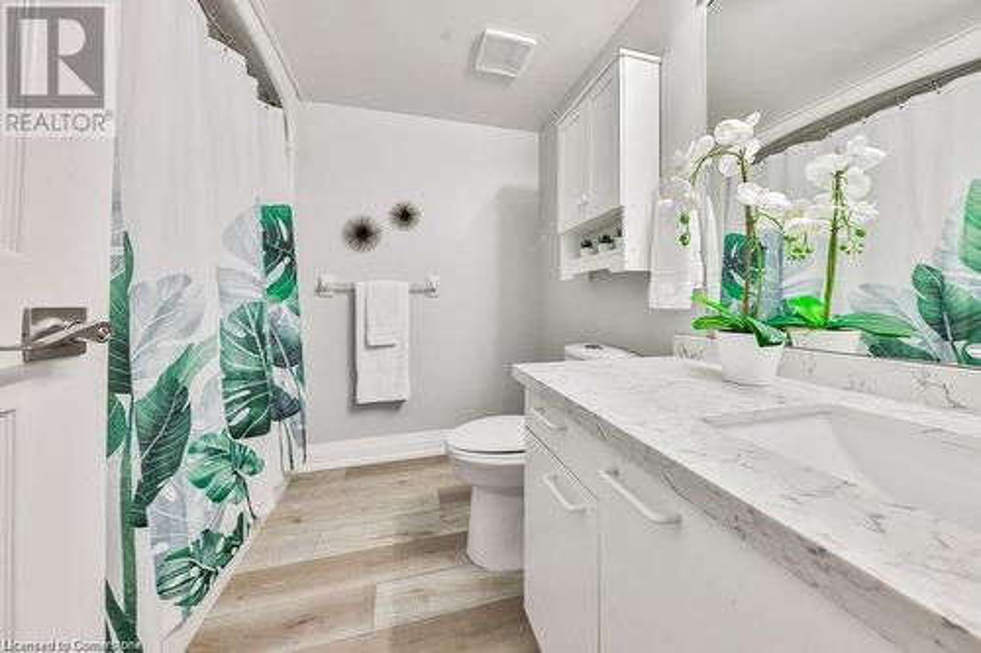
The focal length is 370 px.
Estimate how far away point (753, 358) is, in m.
0.82
